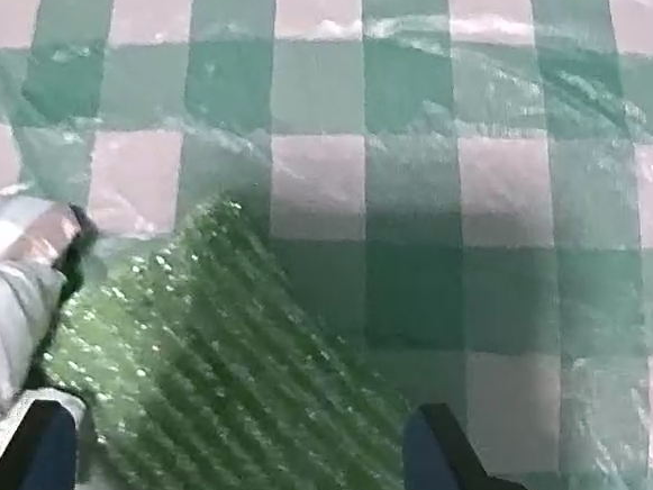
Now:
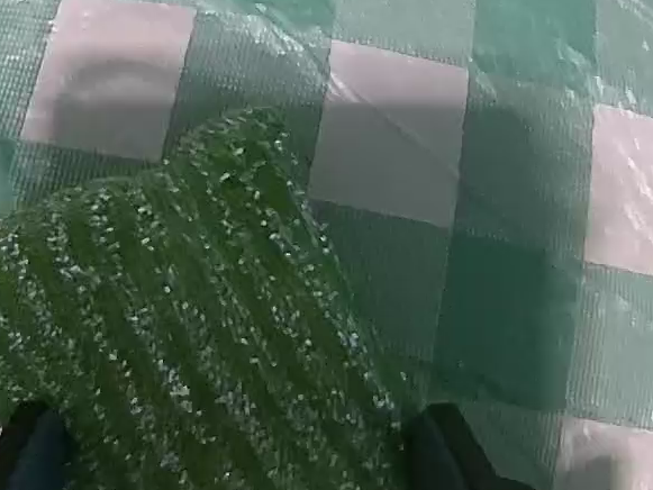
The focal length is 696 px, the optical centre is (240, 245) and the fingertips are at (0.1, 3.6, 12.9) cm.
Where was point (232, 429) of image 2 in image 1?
[239, 385]
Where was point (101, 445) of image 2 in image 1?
[159, 410]
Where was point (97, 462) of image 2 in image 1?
[160, 414]
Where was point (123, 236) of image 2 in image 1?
[154, 285]
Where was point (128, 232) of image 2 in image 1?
[157, 281]
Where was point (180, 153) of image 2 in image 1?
[183, 226]
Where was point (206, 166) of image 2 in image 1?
[197, 232]
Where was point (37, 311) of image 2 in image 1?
[114, 331]
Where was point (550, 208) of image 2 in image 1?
[434, 215]
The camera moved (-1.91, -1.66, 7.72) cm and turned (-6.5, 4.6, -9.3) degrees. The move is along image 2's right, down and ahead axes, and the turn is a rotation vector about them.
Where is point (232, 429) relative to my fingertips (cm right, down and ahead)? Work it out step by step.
Same point in image 1: (239, 385)
Lens distortion: small
Corrected for the turn = (239, 385) rotated by (6.5, -4.6, 9.3) degrees = (168, 299)
Disparity in y = 299 - 429 = -130 px
Pixels from centre = 299 - 245 = 54 px
Depth = (focal length × move down - pixels from centre × move ahead) / disparity = (696 × (-1.66) - 54 × 7.72) / (-130) = (-1155.36 - 416.88) / (-130) = -1572.24 / (-130) = 12.1 cm
Right of the camera = (x - centre x) × depth / focal length = (232 - 240) × 12.1 / 696 = -0.1 cm
Down from the camera = (y - centre y) × depth / focal length = (429 - 245) × 12.1 / 696 = 3.2 cm
Offset = (right, down, depth) - fingertips = (-0.1, 3.2, 12.1) - (0.1, 3.6, 12.9) = (-0.2, -0.4, -0.8) cm
Between the fingers? yes
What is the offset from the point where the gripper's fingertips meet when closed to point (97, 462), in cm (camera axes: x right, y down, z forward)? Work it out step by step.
Same point in image 1: (160, 414)
Lens distortion: small
Corrected for the turn = (160, 414) rotated by (6.5, -4.6, 9.3) degrees = (85, 315)
Disparity in y = 315 - 462 = -147 px
Pixels from centre = 315 - 245 = 70 px
Depth = (focal length × move down - pixels from centre × move ahead) / disparity = (696 × (-1.66) - 70 × 7.72) / (-147) = (-1155.36 - 540.4) / (-147) = -1695.76 / (-147) = 11.5 cm
Right of the camera ≈ -2.5 cm
Down from the camera ≈ 3.8 cm
Offset = (right, down, depth) - fingertips = (-2.5, 3.8, 11.5) - (0.1, 3.6, 12.9) = (-2.6, 0.2, -1.4) cm
Between the fingers? maybe
